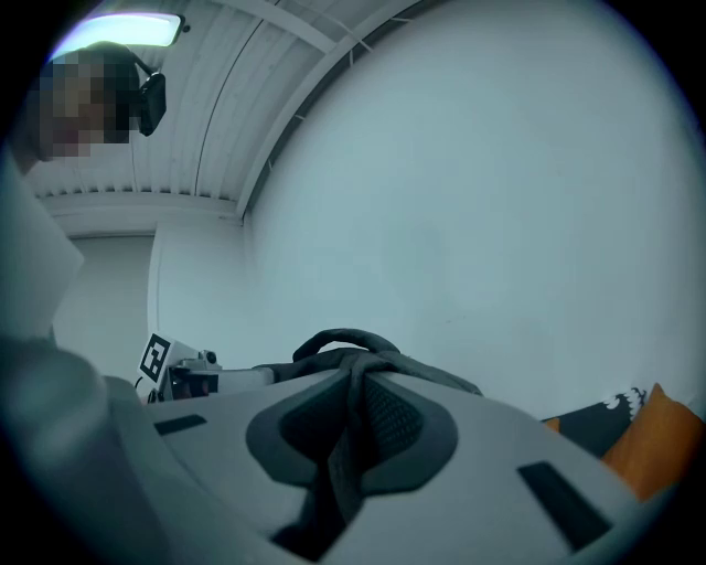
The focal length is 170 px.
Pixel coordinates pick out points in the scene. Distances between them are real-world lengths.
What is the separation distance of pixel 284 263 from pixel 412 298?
92.8 cm

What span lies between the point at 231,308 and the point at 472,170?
1.93m

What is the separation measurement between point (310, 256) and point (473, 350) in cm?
85.1

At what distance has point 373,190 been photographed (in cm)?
63.0

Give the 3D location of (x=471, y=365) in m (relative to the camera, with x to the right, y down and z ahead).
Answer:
(0.339, 0.243, 0.395)

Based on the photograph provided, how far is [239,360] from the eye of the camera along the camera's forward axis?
4.121ft

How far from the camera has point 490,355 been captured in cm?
36.2

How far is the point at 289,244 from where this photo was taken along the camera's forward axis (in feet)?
3.54

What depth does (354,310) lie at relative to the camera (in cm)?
69.7

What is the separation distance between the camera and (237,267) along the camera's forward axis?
1.56m

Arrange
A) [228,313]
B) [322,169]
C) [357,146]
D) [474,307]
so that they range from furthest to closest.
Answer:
[228,313] → [322,169] → [357,146] → [474,307]

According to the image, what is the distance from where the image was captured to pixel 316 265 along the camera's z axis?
0.88m

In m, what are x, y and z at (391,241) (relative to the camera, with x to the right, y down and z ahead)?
(0.131, -0.147, 0.581)

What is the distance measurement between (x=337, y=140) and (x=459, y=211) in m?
0.80

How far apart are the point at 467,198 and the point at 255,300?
1773 millimetres

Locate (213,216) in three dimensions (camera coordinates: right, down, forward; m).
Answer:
(-1.639, -0.758, 1.525)

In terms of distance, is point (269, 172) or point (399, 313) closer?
point (399, 313)

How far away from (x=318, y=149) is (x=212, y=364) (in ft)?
3.96

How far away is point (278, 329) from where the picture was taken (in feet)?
3.89

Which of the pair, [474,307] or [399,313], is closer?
[474,307]

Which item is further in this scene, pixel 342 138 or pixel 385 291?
pixel 342 138

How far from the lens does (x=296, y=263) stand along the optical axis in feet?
3.34

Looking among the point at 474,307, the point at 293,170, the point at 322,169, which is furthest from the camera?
the point at 293,170
